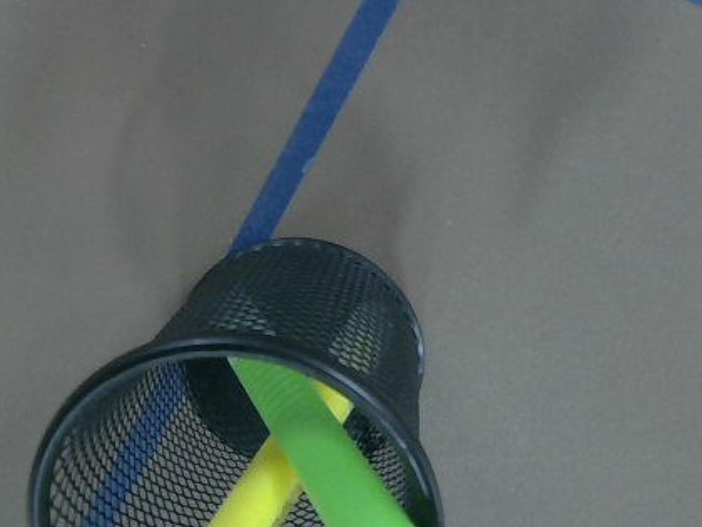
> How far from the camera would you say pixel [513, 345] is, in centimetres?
25.2 centimetres
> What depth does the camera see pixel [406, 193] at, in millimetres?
241 millimetres
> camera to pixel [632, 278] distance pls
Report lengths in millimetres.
242 millimetres
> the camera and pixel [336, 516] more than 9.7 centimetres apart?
Yep
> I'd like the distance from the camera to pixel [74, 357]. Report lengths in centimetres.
26.7 centimetres
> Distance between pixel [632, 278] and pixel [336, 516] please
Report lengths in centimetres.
13.0 centimetres
